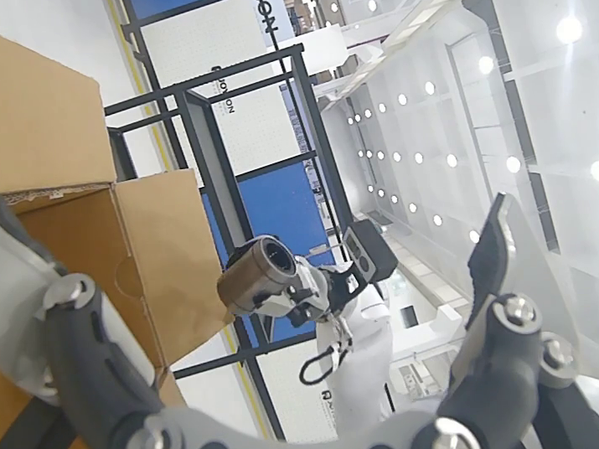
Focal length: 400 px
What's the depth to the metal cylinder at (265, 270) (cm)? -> 40.2 centimeters
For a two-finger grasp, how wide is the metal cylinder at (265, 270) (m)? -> 0.054 meters
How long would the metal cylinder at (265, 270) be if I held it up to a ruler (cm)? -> 8.8 centimeters
